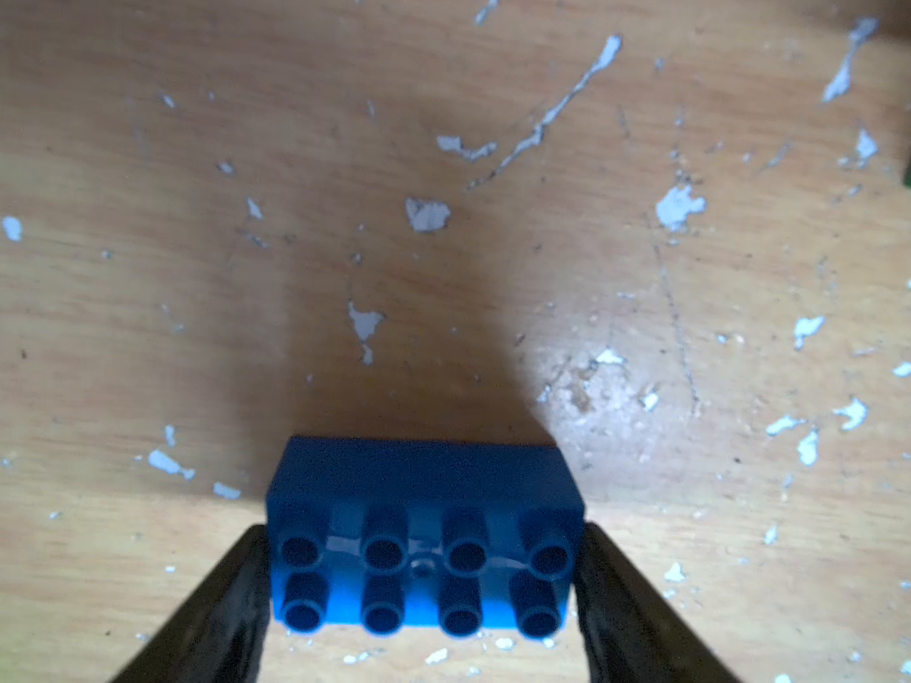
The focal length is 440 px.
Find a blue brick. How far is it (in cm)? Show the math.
Position in the image: (426, 549)
Endpoints: (268, 535), (581, 542)
Size in pixels = √((581 − 268)² + (542 − 535)²) = 313 px
Physical size ≈ 6.2 cm
Depth = focal length × physical size ÷ size in pixels = 440 × 6.2 ÷ 313 = 8.7 cm
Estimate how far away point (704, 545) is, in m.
0.115
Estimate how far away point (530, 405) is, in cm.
10.2
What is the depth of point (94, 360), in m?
0.098
